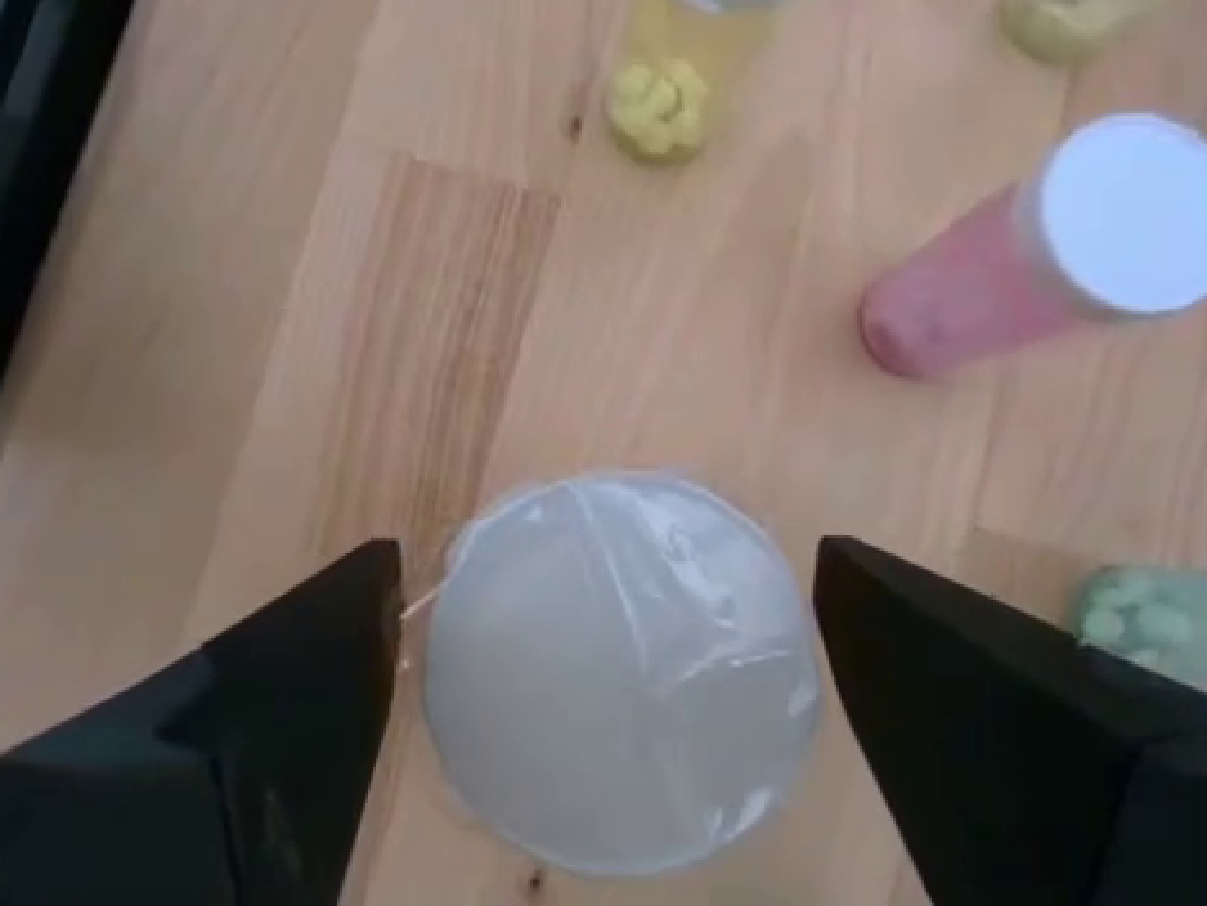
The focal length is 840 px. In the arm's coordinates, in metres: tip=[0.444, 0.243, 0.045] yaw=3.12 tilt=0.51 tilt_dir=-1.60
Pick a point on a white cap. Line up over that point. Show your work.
White cap: at (618, 665)
Going straight down, the gripper lands at: (615, 588)
Error right in the image ≈ -0.002 m
Error up in the image ≈ -0.008 m
Image right, in the arm's axes = (cos(yaw), sin(yaw)) = (cos(3.12), sin(3.12)) = (-1.000, 0.022)
Image up, in the arm's axes = (-sin(yaw), cos(yaw)) = (-0.022, -1.000)
Move = error right · image right + error up · image up = -0.002 · (-1.000, 0.022) + (-0.008) · (-0.022, -1.000) = (0.002, 0.008) m
Target = tip + move = (0.444, 0.243) + (0.002, 0.008) = (0.446, 0.251) m
Distance to move = √(0.002² + 0.008²) = 0.008 m
Lined up before moving (within 0.02 m)? 0.008 < 0.02, so yes
